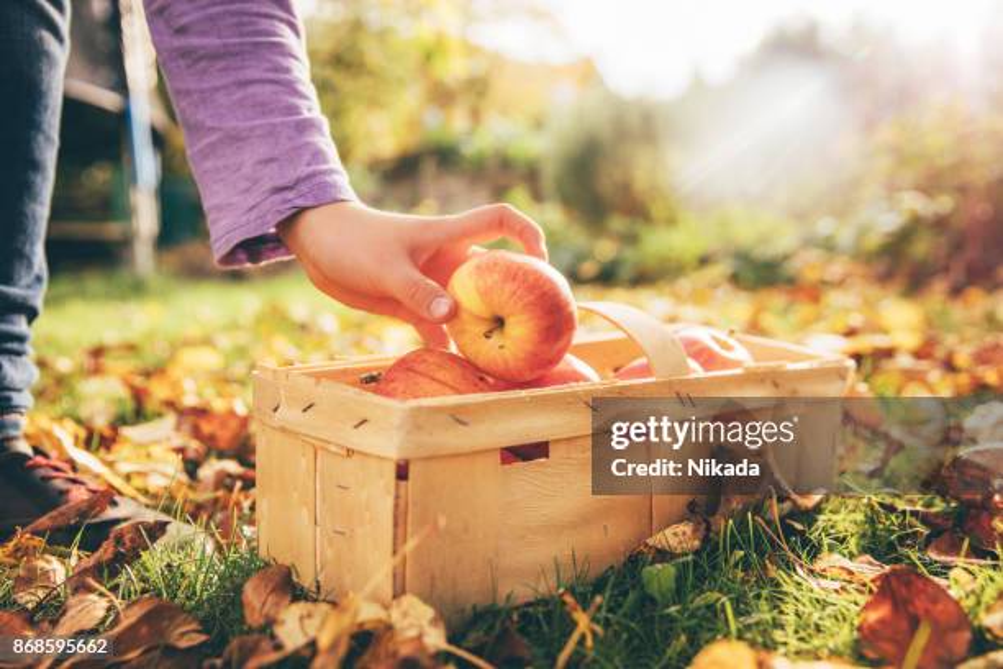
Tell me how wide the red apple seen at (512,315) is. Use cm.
7.2 centimeters
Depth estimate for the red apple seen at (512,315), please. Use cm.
84.7 centimeters
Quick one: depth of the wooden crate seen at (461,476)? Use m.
0.768 meters
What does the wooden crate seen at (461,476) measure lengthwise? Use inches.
12.7 inches
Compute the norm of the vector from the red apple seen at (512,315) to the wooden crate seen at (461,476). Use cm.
11.9 centimeters
